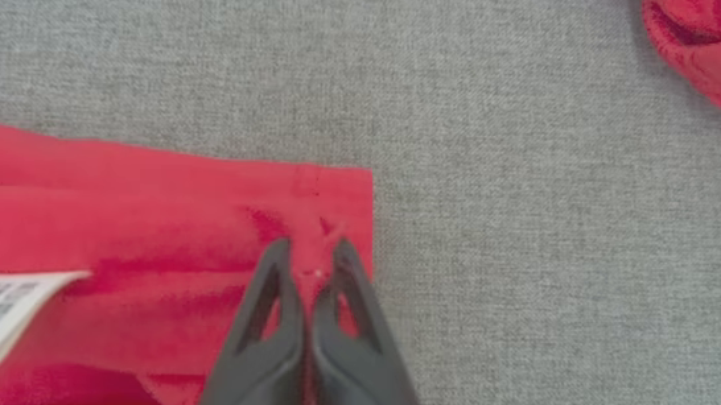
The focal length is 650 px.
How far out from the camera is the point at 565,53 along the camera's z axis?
0.17 m

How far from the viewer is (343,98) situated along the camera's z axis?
0.524ft

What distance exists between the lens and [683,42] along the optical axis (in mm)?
166

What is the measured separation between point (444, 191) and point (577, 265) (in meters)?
0.04

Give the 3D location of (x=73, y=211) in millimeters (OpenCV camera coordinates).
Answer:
(-59, 2, 130)

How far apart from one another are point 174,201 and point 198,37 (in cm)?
4.4

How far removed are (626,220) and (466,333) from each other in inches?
2.00

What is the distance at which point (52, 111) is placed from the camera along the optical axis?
0.15m

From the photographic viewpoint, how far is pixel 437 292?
0.16 m

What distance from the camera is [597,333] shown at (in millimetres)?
163

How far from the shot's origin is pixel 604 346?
16.3 cm

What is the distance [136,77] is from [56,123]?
2.1 cm

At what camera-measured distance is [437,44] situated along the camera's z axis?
0.17 m

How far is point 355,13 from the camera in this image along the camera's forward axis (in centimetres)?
16.4

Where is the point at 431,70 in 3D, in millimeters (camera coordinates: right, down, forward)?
(18, -34, 165)

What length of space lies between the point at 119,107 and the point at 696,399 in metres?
0.16

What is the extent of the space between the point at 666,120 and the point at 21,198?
0.16 m

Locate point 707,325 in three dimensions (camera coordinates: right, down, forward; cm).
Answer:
(8.7, 3.1, 16.8)
